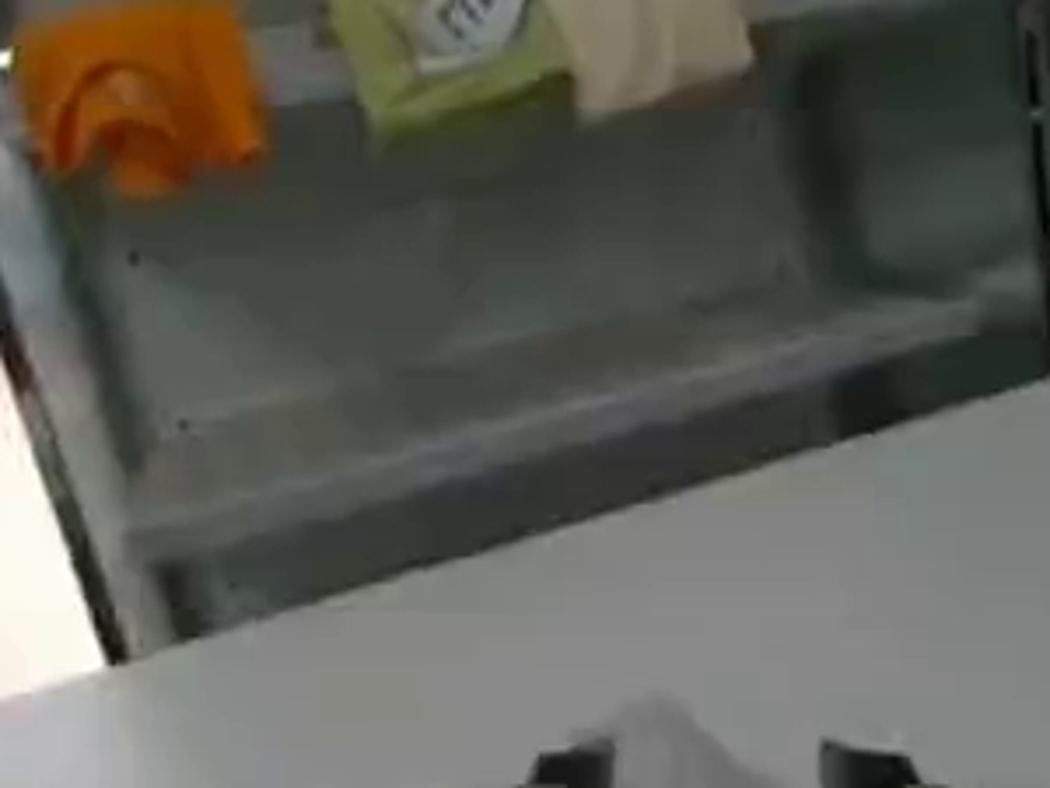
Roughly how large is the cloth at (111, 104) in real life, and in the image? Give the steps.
Actual span: about 18.1 cm
Opposite edges: (30, 125), (250, 70)
Span in the image = sqrt((250 - 30)^2 + (125 - 70)^2) = 227 px
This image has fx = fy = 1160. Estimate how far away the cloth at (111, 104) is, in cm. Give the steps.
Distance = focal length * actual span / span in the image = 1160 * 18.1 / 227 = 92.5 cm
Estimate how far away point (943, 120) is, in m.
1.280
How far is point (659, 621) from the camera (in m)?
0.453
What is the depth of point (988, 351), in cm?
131.9
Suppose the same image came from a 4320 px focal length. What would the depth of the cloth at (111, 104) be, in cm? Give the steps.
Distance = focal length * actual span / span in the image = 4320 * 18.1 / 227 = 344.5 cm
